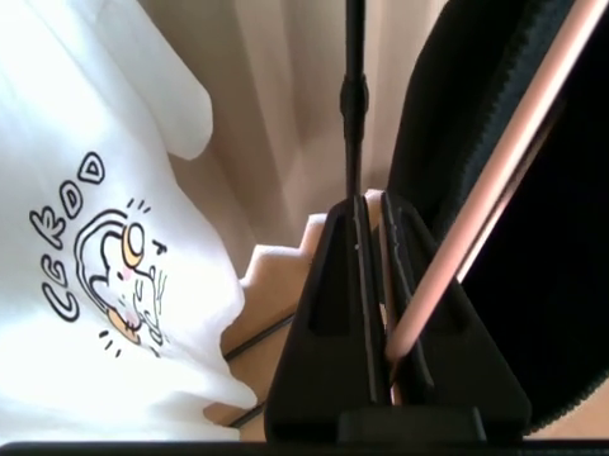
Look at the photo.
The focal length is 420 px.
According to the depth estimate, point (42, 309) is 36.6cm from the camera.
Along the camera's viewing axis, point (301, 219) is 116.5cm out.
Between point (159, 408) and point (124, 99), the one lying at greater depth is point (159, 408).
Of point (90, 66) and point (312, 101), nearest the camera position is point (90, 66).
